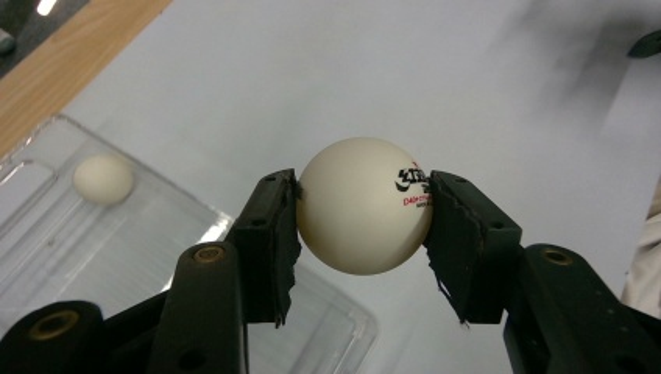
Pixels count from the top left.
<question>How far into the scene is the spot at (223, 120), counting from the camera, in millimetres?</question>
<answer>Approximately 312 millimetres.</answer>
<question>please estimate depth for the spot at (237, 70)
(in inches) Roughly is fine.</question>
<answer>The camera is 13 inches from the spot at (237, 70).</answer>
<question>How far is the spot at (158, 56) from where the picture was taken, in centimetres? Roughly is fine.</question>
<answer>Roughly 33 centimetres from the viewpoint.</answer>
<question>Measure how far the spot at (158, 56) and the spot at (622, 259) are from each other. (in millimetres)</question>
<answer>They're about 461 millimetres apart.</answer>
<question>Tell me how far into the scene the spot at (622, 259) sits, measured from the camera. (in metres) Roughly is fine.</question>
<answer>0.28 metres from the camera.</answer>
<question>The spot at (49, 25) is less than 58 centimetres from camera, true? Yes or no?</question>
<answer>No.</answer>
